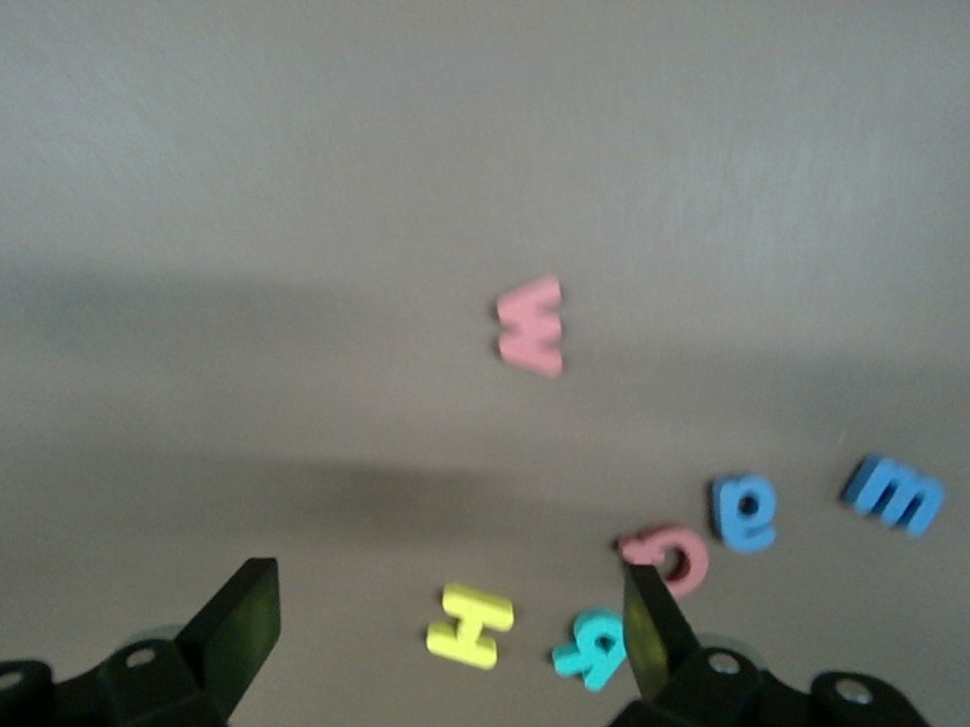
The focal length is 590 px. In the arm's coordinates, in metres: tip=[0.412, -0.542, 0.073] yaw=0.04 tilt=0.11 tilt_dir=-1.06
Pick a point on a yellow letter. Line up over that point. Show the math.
Yellow letter: at (469, 624)
Where the gripper would land: (454, 482)
Offset right in the picture ≈ 0.004 m
Offset up in the picture ≈ -0.062 m
Picture right, in the arm's axes = (cos(yaw), sin(yaw)) = (cos(0.04), sin(0.04)) = (0.999, 0.040)
Picture up, in the arm's axes = (-sin(yaw), cos(yaw)) = (-0.040, 0.999)
Move = offset right · picture right + offset up · picture up = 0.004 · (0.999, 0.040) + (-0.062) · (-0.040, 0.999) = (0.006, -0.062) m
New position = tip + move = (0.412, -0.542) + (0.006, -0.062) = (0.418, -0.604) m
Distance to move = √(0.006² + (-0.062)²) = 0.062 m
Lined up before the move (within 0.02 m)? 0.062 ≥ 0.02, so no
